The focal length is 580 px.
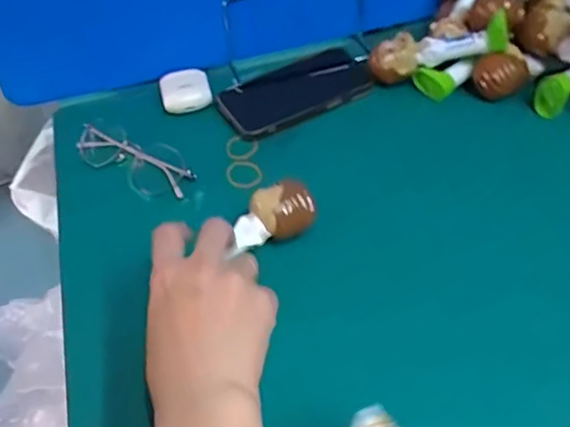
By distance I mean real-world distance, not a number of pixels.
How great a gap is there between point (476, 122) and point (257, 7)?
257 millimetres

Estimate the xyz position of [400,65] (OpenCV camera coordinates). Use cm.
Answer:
(10.9, -14.0, 55.4)

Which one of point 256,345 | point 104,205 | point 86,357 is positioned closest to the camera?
point 256,345

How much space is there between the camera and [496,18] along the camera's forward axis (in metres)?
0.519

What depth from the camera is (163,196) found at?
49.3 cm

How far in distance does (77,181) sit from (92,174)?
16 millimetres

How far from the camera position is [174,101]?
0.560 metres

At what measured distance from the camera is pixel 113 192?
0.509 m

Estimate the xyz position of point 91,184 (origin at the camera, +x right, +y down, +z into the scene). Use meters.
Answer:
(-0.176, -0.026, 0.520)

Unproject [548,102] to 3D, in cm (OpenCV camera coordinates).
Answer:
(23.5, -9.9, 52.9)

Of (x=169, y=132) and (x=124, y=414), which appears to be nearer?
(x=124, y=414)

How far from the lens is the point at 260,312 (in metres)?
0.319

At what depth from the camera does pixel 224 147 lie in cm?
53.1

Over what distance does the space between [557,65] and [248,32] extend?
1.052ft

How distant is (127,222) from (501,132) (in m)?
0.351

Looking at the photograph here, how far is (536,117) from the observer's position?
1.782ft

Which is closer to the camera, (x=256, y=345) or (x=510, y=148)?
(x=256, y=345)

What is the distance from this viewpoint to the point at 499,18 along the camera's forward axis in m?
0.521

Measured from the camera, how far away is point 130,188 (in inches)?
19.88

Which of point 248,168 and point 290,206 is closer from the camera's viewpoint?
point 290,206

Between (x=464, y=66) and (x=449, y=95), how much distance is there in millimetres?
29

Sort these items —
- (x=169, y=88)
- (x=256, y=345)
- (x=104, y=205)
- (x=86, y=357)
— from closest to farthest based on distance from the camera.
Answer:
(x=256, y=345) → (x=86, y=357) → (x=104, y=205) → (x=169, y=88)

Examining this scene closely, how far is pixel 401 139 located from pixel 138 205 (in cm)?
25.0
